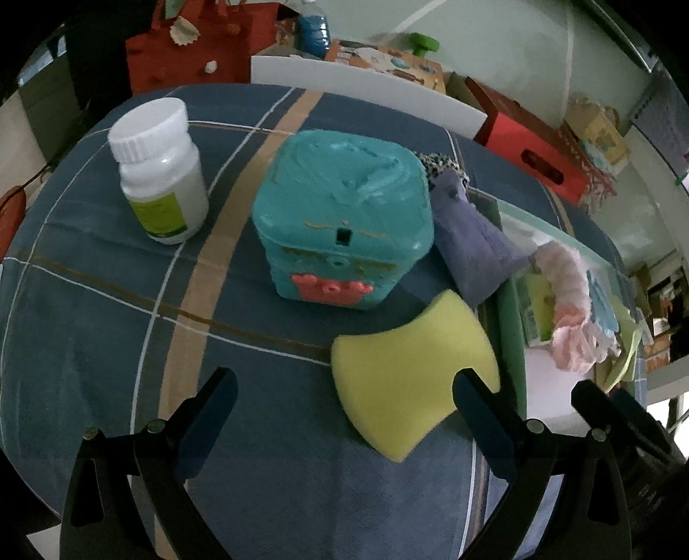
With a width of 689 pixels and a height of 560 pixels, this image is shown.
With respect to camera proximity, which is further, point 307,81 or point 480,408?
point 307,81

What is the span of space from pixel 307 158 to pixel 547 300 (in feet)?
0.74

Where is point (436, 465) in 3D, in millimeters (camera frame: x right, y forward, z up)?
(63, 146, -115)

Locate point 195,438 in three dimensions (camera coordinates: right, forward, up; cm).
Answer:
(-4.6, 6.5, -4.5)

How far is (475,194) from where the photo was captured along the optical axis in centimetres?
26.5

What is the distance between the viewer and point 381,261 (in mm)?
108

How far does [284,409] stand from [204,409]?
0.08m

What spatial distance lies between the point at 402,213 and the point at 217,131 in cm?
25.1

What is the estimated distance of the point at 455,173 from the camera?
0.608 ft

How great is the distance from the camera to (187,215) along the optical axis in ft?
0.52

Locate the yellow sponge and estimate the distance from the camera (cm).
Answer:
[409,379], 13.3 cm

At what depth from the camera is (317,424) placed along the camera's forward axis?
14.6 cm

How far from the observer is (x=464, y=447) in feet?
0.50

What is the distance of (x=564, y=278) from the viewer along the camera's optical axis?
178 mm

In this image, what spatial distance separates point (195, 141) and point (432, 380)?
0.31m

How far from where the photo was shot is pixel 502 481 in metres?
0.14

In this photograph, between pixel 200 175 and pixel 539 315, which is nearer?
pixel 200 175

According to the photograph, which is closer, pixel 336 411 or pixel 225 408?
pixel 225 408
